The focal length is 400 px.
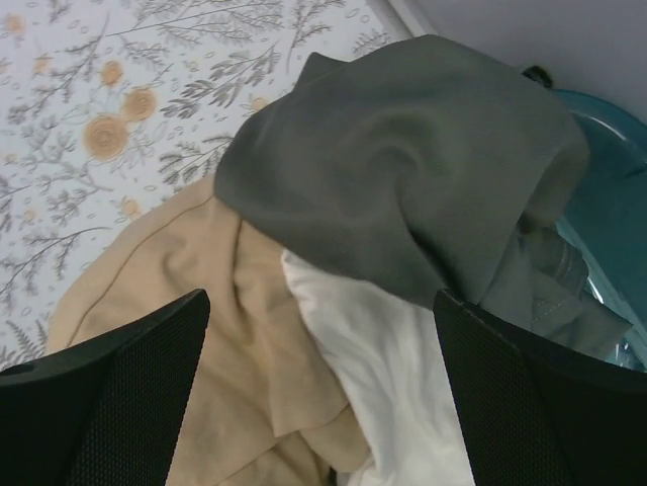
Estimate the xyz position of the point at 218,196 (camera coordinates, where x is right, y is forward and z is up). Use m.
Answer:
(-0.057, 0.216, 0.028)

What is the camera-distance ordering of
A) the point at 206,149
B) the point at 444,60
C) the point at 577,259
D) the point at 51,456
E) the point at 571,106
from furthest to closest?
the point at 206,149 → the point at 577,259 → the point at 571,106 → the point at 444,60 → the point at 51,456

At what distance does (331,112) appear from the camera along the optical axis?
19.7 centimetres

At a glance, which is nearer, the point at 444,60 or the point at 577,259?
the point at 444,60

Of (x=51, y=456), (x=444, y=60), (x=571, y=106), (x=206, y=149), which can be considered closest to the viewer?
(x=51, y=456)

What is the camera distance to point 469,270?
193 millimetres

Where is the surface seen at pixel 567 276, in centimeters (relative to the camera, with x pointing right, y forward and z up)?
(14.9, 24.1, -1.8)

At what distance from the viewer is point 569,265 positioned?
0.802ft

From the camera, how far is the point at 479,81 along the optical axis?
7.09 inches

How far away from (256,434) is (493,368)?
0.159m

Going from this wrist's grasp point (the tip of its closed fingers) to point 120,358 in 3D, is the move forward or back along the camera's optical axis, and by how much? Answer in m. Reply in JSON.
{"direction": "back", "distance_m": 0.063}

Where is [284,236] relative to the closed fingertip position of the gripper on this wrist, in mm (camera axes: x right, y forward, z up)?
(-18, 51, 25)

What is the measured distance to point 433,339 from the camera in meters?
0.246

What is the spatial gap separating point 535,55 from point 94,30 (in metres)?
0.354

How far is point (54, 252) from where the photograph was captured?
33.8cm

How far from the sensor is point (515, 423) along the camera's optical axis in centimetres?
8.6

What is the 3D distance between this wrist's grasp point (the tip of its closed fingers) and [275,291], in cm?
7.3

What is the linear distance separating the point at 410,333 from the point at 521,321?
6.2 cm

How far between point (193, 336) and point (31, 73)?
355mm

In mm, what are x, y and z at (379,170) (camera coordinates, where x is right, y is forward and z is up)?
(25, 181, 35)

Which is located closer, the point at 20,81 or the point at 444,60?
the point at 444,60

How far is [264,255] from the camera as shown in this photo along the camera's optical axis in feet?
0.713

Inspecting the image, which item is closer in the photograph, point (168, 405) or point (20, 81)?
point (168, 405)

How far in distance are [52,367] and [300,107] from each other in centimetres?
17.2

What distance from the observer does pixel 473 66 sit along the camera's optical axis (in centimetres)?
18.2

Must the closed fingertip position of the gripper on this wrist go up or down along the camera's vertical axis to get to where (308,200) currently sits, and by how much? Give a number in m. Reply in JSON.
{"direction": "up", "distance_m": 0.041}

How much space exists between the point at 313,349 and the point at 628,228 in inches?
8.27
